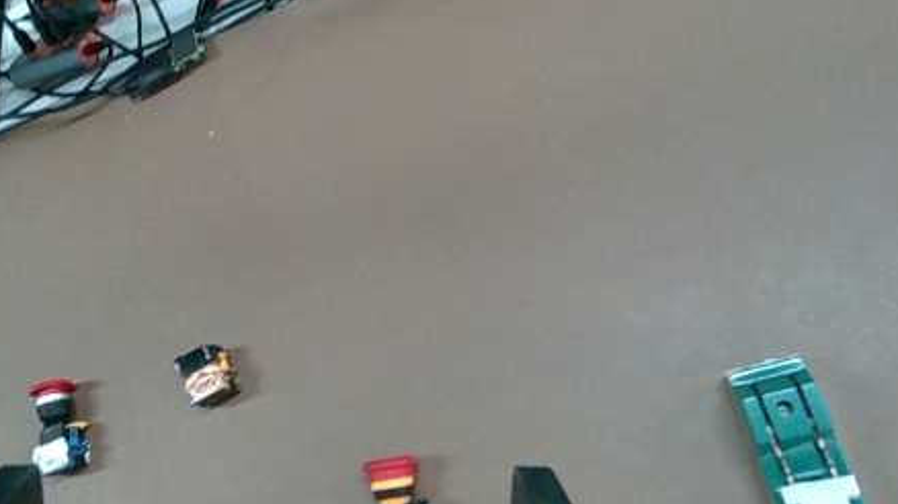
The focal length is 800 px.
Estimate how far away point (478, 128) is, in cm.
63.3
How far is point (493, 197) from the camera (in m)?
0.61
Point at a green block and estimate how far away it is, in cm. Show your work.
Position in the image: (814, 490)
Edge pixels: (767, 483), (844, 455)
Apparent size = √((844 − 767)² + (483 − 455)²) = 82 px
Actual size ≈ 4.5 cm
Depth = focal length × actual size ÷ apparent size = 800 × 4.5 ÷ 82 = 43.9 cm
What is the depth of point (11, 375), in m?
0.75
